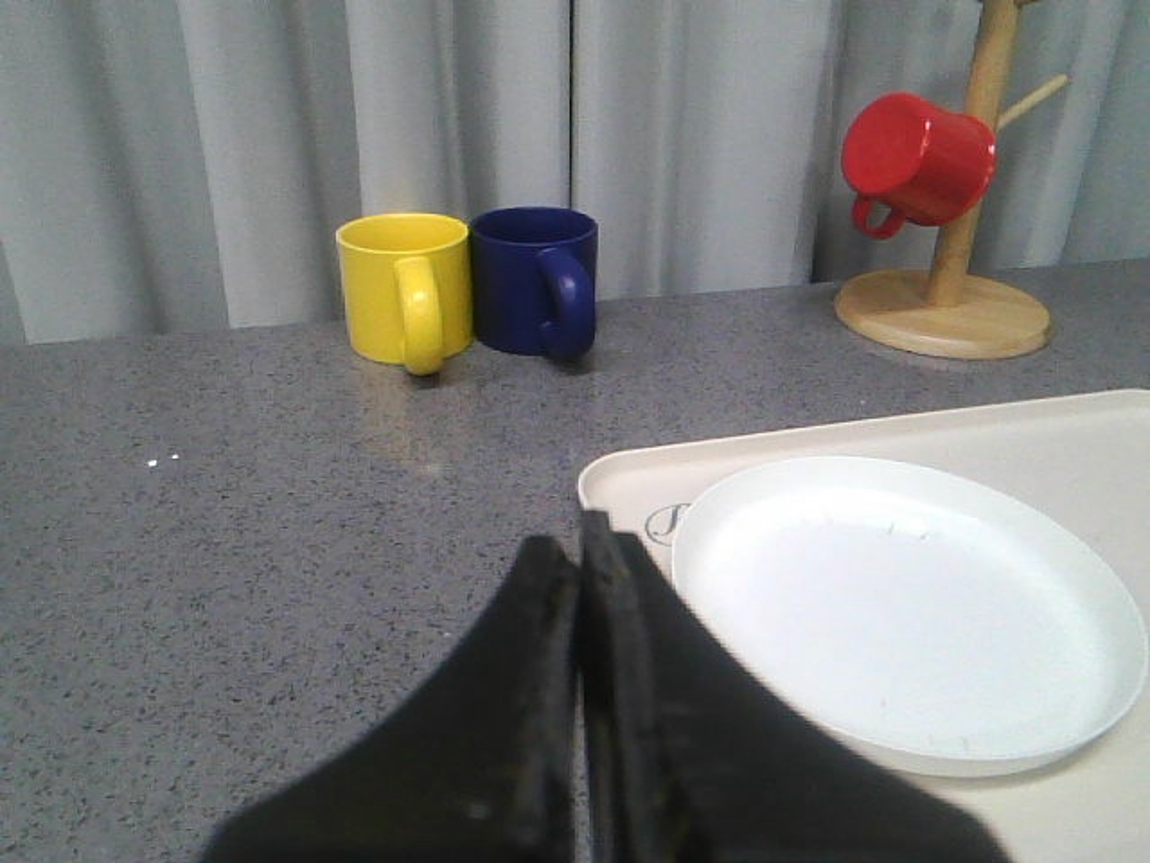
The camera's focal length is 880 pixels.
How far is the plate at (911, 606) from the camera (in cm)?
35.3
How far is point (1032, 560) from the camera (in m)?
0.394
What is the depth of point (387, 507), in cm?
44.7
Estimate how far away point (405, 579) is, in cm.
39.8
